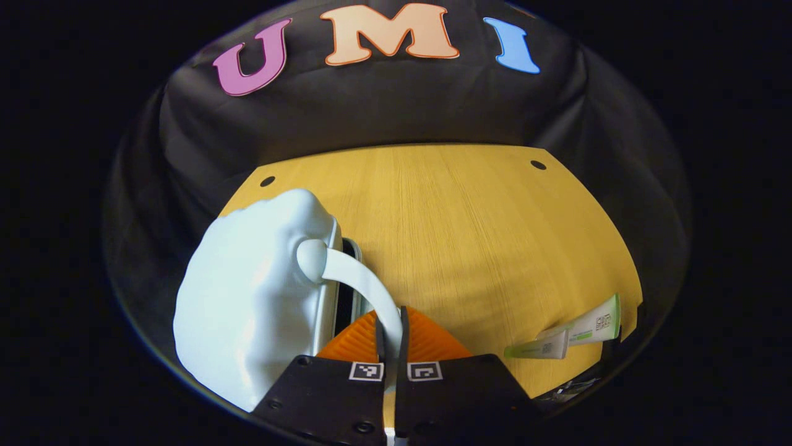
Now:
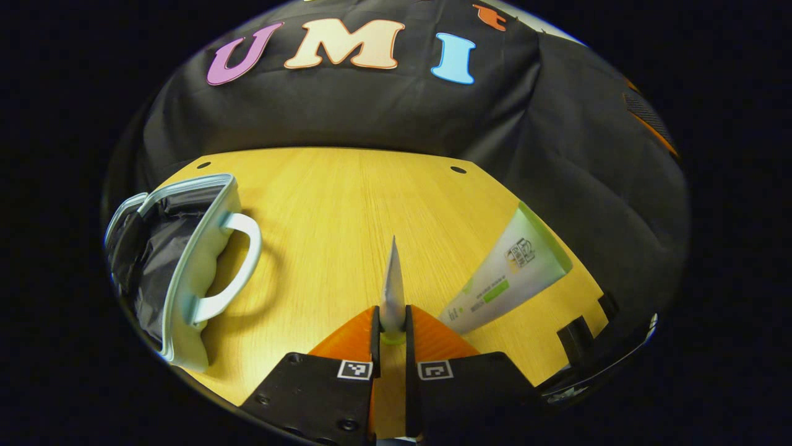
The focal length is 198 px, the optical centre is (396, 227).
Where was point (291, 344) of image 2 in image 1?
hidden
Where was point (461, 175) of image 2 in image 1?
[542, 172]
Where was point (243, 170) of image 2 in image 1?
[320, 182]
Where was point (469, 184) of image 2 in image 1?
[550, 182]
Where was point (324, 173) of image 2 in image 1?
[420, 186]
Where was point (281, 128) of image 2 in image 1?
[347, 130]
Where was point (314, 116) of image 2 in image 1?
[383, 115]
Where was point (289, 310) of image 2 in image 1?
hidden
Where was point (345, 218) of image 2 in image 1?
[464, 248]
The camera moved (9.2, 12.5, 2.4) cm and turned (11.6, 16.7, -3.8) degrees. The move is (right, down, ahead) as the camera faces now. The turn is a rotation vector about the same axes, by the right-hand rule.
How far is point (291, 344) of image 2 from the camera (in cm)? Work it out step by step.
Same point in image 1: hidden, so can't triangulate
Depth ≈ 12.9 cm
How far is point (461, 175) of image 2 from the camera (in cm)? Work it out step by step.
Same point in image 1: (542, 172)
Lens distortion: too large to triangulate
Depth ≈ 54.2 cm
